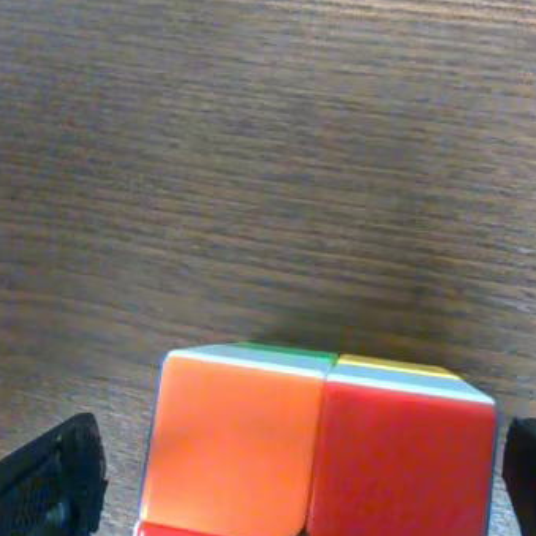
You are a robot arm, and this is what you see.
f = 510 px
(1) Guess how far the multicoloured puzzle cube located at (326,445) is from the lens.
Solution: 7 cm
